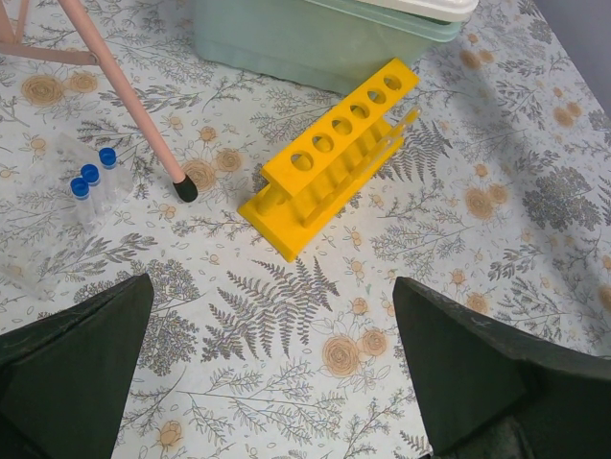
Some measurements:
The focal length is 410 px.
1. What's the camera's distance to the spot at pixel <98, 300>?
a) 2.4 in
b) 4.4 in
b)
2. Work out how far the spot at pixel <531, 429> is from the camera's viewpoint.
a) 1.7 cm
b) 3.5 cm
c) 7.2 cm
c)
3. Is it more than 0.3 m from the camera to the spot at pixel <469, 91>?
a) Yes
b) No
a)
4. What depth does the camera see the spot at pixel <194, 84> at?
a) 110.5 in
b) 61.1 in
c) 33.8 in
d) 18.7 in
d)
